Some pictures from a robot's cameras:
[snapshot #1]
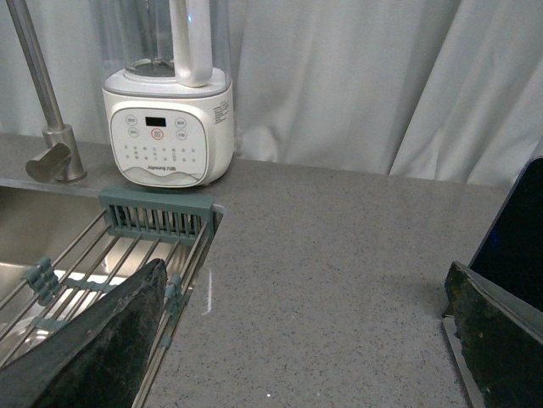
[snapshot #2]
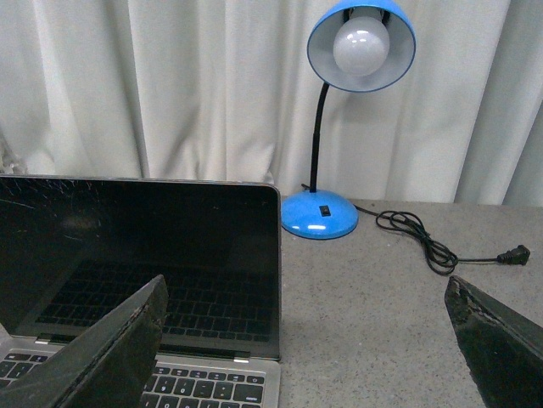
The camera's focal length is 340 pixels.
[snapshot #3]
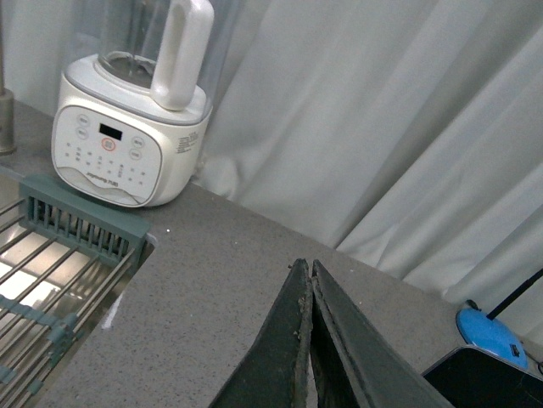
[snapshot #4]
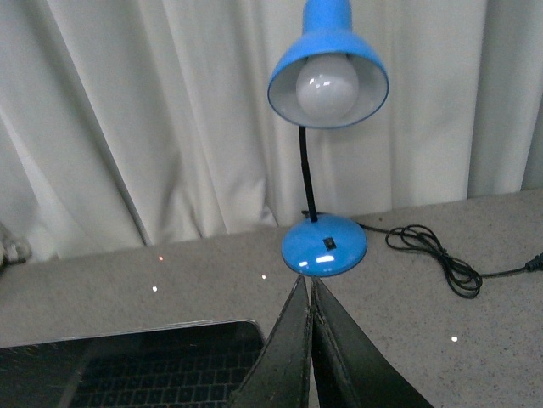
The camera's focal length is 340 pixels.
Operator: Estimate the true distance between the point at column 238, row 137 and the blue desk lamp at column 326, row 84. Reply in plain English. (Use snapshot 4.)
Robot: It's about 24.5 centimetres.
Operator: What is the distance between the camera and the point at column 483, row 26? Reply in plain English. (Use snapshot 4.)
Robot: Close to 44.2 centimetres.
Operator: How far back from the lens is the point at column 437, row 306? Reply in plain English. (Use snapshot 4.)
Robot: About 42.6 centimetres from the camera.
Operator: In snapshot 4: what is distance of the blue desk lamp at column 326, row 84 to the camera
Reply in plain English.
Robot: I'd say 30.9 centimetres.
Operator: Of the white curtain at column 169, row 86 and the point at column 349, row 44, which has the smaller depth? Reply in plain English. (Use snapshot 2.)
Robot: The point at column 349, row 44.
